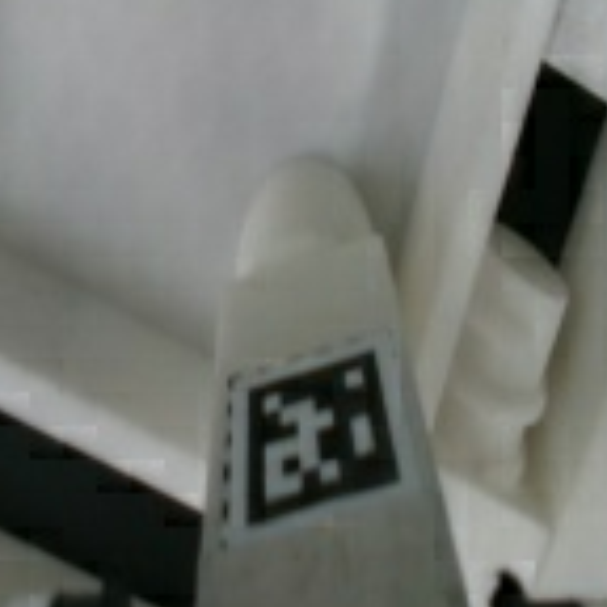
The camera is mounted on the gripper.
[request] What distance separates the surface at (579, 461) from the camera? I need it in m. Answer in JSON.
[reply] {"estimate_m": 0.138}
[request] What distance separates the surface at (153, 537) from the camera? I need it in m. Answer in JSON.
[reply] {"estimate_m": 0.175}
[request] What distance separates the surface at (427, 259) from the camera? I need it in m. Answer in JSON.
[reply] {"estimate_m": 0.135}
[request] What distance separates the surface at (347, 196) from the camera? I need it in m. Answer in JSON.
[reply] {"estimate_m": 0.143}
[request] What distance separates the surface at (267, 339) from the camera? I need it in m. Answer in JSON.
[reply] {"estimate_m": 0.110}
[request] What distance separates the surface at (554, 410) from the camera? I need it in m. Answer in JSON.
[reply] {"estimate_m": 0.148}
